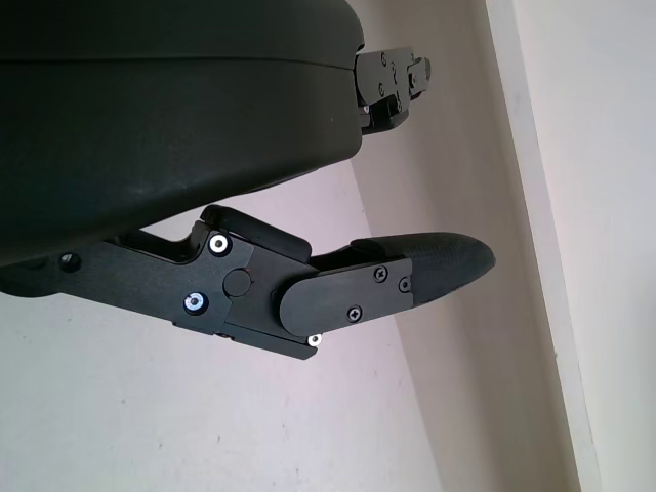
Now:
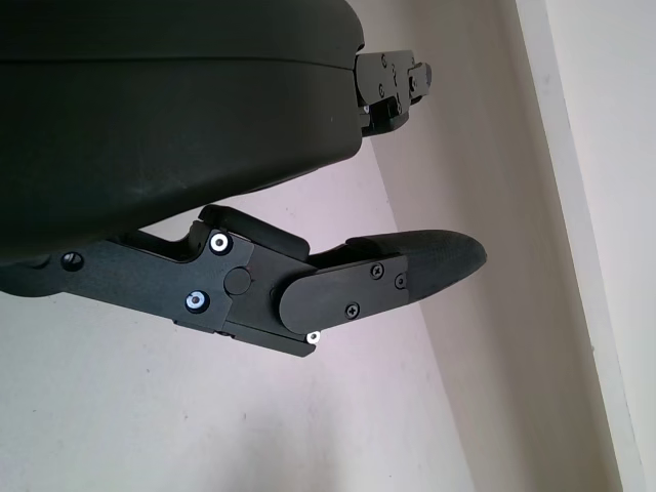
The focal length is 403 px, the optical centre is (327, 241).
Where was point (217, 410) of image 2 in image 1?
[189, 434]
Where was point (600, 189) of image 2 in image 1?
[564, 202]
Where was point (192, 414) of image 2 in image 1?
[162, 440]
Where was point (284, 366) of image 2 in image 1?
[256, 384]
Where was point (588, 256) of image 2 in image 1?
[553, 267]
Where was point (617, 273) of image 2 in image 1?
[579, 283]
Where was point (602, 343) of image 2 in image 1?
[564, 350]
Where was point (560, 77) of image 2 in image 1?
[529, 94]
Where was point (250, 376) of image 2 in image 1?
[222, 397]
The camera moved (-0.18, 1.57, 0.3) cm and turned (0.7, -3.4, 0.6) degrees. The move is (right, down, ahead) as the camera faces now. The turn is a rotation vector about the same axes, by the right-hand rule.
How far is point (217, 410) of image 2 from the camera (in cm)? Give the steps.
Match in image 1: (189, 434)
Lens distortion: small
Without the rotation = (189, 434) rotated by (-0.7, 3.4, -0.6) degrees = (217, 438)
Shift in y = 438 - 410 = 28 px
Pixels from centre = 438 - 241 = 197 px
Depth = (focal length · move down - pixels from centre · move ahead) / shift = (403 · 1.57 - 197 · 0.3) / 28 = (632.71 - 59.1) / 28 = 573.61 / 28 = 20.5 cm
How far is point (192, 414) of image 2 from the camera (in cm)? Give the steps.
Match in image 1: (162, 440)
Lens distortion: small
Without the rotation = (162, 440) rotated by (-0.7, 3.4, -0.6) degrees = (190, 443)
Shift in y = 443 - 414 = 29 px
Pixels from centre = 443 - 241 = 202 px
Depth = (focal length · move down - pixels from centre · move ahead) / shift = (403 · 1.57 - 202 · 0.3) / 29 = (632.71 - 60.6) / 29 = 572.11 / 29 = 19.7 cm
